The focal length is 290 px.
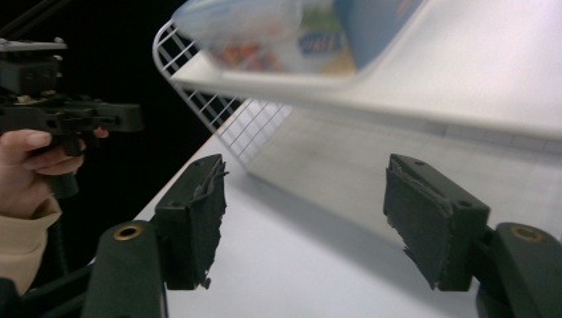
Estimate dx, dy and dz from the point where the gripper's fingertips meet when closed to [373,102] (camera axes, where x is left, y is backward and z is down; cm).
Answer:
(-4.3, -4.9, -3.8)

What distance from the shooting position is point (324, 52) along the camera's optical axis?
172mm

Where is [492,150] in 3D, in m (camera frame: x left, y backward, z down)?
(-0.230, -0.311, -0.009)

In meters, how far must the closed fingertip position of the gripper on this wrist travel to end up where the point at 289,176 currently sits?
0.317

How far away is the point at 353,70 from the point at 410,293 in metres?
0.222

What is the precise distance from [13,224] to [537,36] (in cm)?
48.7

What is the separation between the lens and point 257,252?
38.6 centimetres

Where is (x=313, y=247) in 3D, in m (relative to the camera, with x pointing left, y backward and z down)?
(-0.040, -0.353, 0.109)

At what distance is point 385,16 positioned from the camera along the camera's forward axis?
0.557 feet

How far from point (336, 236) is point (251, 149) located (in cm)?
24.3

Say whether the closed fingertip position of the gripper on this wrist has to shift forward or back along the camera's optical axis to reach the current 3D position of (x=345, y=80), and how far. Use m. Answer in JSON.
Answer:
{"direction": "forward", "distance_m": 0.068}

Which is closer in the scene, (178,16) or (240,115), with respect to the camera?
(178,16)

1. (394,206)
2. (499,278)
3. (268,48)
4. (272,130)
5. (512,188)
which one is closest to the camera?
(499,278)

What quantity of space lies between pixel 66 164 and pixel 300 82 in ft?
0.949

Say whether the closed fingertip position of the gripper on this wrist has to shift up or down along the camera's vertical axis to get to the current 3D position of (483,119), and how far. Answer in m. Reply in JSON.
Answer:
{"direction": "up", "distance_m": 0.024}

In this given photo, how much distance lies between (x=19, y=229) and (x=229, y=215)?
25.5cm

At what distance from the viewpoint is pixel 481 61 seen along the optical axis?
14.7cm

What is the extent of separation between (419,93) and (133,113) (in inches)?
9.91

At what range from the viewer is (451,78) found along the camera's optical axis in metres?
0.147

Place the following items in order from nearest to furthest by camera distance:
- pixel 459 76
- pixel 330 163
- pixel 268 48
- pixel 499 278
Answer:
pixel 499 278 < pixel 459 76 < pixel 268 48 < pixel 330 163

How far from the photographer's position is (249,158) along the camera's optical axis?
0.513 m

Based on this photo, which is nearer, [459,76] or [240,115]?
[459,76]

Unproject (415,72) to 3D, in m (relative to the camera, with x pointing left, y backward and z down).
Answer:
(-0.077, -0.163, -0.049)

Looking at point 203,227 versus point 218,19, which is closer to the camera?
point 203,227

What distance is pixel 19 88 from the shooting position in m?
0.278

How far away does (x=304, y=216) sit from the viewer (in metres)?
0.388

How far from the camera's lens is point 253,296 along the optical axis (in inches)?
13.73
